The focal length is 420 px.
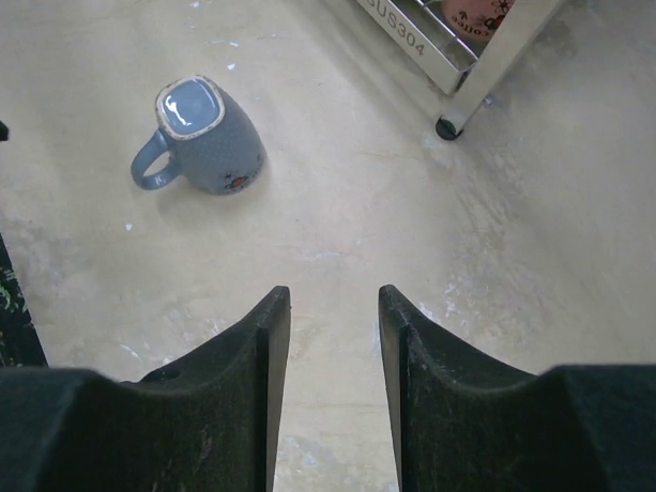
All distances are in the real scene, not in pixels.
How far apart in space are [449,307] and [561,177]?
0.152m

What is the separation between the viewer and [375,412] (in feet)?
1.059

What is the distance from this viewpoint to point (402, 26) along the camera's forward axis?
1.009 feet

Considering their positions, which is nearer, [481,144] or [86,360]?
[86,360]

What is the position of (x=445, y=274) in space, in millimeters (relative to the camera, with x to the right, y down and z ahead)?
(96, 23, 342)

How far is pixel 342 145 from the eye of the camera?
0.361 meters

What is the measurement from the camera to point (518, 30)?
23.3cm

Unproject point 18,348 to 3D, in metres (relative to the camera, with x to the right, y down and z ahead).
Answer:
(-0.244, 0.081, 0.332)

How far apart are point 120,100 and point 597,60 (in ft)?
1.413

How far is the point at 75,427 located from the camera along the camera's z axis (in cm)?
3.4

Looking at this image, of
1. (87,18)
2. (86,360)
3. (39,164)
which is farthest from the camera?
(87,18)

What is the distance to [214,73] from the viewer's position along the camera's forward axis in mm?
372

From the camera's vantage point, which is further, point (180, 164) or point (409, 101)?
point (409, 101)

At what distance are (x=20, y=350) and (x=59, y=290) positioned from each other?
5.4 cm

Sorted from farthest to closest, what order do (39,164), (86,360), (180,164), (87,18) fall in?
1. (87,18)
2. (39,164)
3. (86,360)
4. (180,164)

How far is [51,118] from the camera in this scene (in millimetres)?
365

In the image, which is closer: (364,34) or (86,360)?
(86,360)

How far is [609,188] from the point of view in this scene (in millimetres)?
355

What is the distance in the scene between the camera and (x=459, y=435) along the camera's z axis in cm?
5.6

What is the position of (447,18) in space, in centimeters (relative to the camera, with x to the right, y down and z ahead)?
(9.3, -17.7, 32.3)

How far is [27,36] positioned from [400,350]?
1.490 ft

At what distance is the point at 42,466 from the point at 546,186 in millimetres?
391

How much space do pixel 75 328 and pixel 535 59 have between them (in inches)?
18.02
